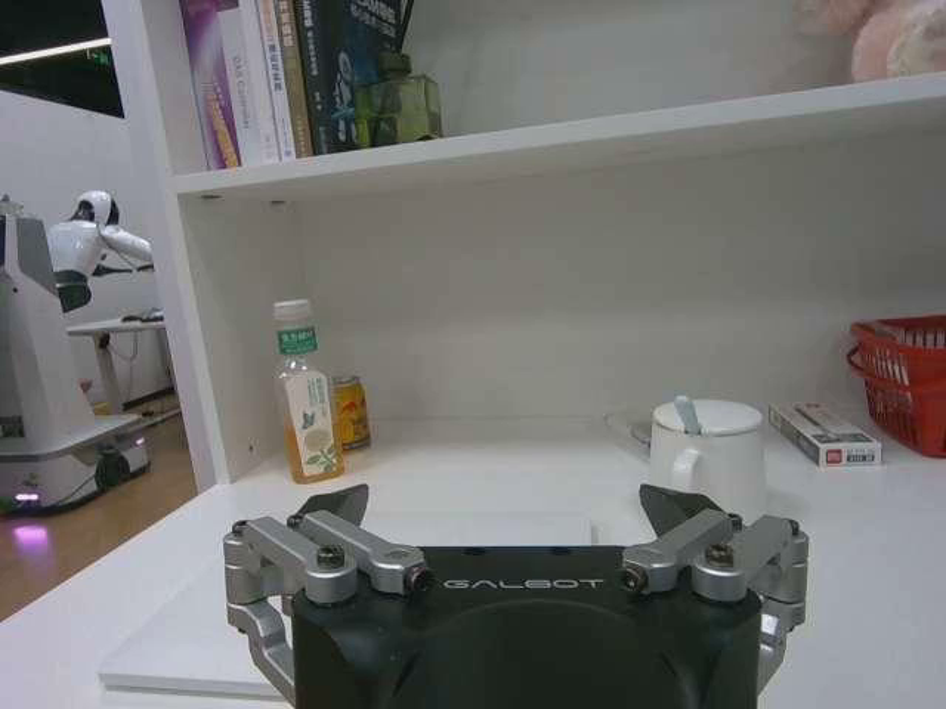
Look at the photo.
Determine whether the bottle at (314,449) is wider than 7 cm. Write 1 for yes and 0 for no.

0

